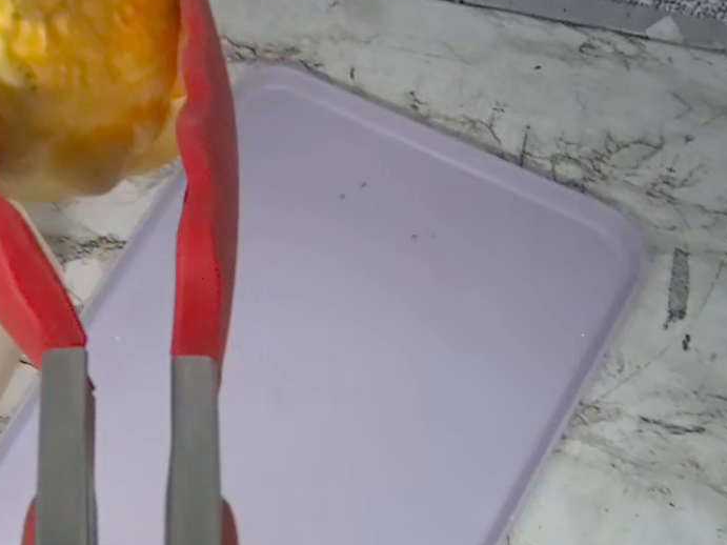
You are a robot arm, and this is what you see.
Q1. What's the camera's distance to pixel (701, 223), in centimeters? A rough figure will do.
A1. 50

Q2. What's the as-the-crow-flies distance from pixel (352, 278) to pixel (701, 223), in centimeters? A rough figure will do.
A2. 19

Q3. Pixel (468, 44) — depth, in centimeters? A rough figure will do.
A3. 54

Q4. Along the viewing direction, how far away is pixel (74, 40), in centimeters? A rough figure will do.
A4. 11

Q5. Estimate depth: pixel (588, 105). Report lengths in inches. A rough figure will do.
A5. 21

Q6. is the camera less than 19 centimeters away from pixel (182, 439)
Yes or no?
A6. Yes

